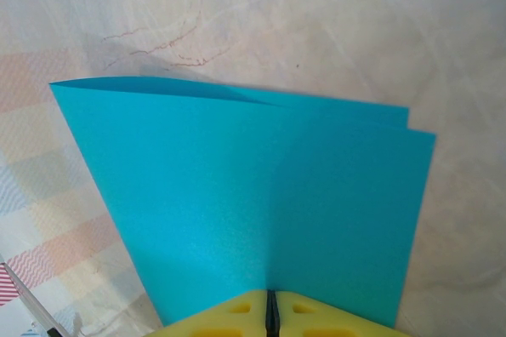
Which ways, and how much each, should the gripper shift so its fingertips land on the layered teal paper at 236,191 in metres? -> Left: 0.009 m, up: 0.036 m, forward: 0.002 m.
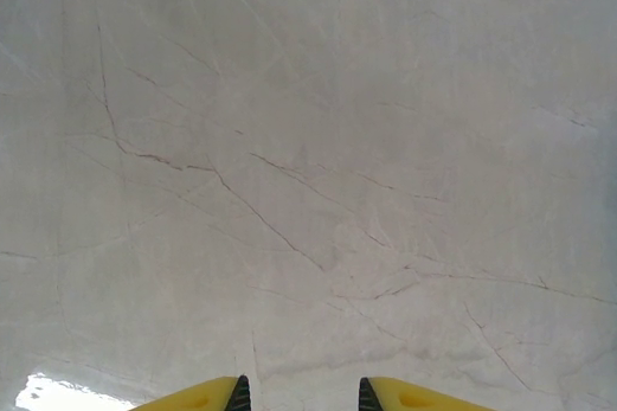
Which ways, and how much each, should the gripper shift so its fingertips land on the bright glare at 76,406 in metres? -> Left: 0.084 m, down: 0.064 m, forward: 0.058 m.
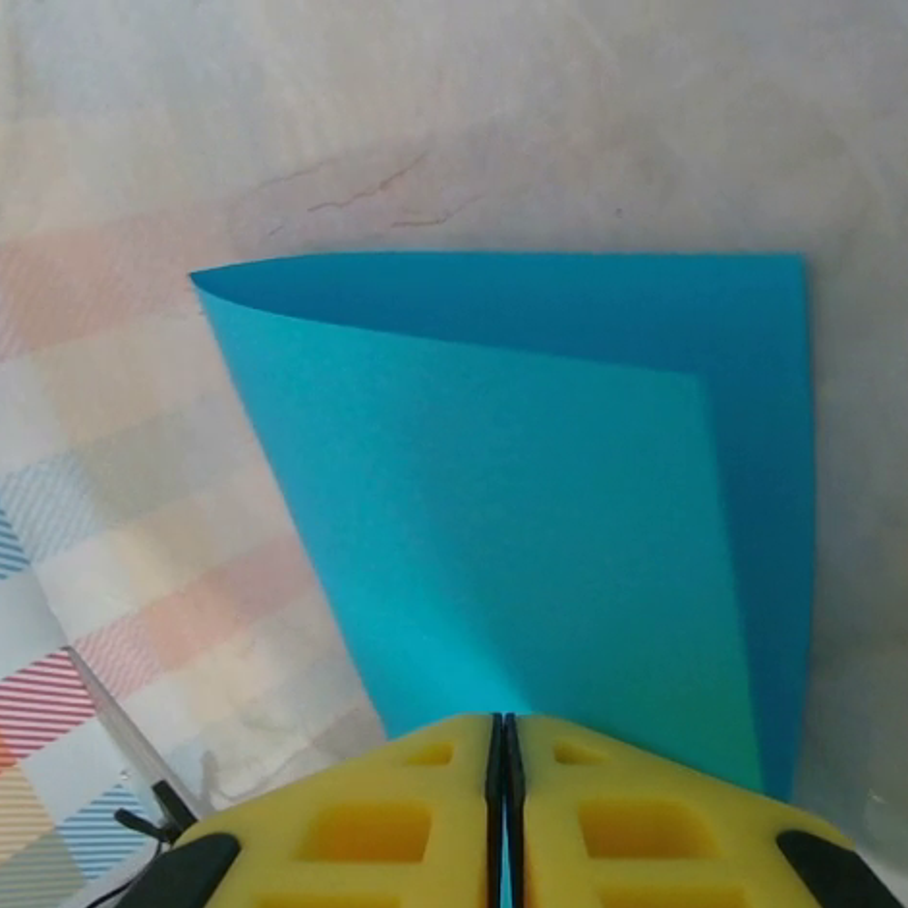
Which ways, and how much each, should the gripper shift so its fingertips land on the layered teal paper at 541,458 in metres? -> Right: 0.003 m, up: 0.040 m, back: 0.001 m.
